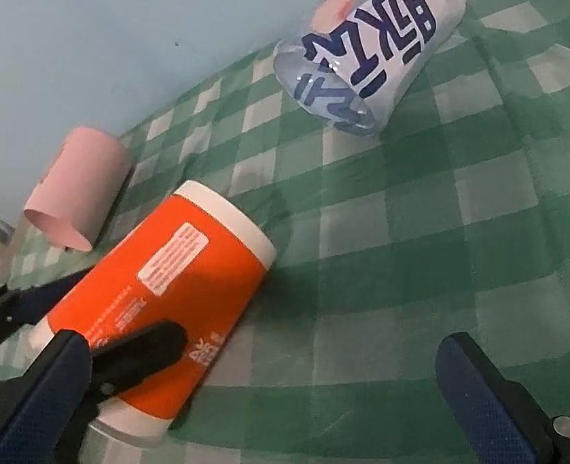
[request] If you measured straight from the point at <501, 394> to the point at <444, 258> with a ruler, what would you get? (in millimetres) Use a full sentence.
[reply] A straight line from the point at <501, 394> to the point at <444, 258> would be 89 millimeters long.
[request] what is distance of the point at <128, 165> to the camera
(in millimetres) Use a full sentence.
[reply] The point at <128, 165> sits 371 millimeters from the camera.
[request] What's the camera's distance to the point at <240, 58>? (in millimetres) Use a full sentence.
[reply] The point at <240, 58> lies at roughly 381 millimeters from the camera.
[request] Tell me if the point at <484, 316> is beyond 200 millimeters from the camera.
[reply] nope
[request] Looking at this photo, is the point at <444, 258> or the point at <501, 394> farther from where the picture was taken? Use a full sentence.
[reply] Comparing the point at <501, 394> and the point at <444, 258>, the more distant object is the point at <444, 258>.
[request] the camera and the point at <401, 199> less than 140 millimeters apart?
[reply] nope
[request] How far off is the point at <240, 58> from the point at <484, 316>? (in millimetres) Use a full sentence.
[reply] A straight line from the point at <484, 316> to the point at <240, 58> would be 333 millimeters long.
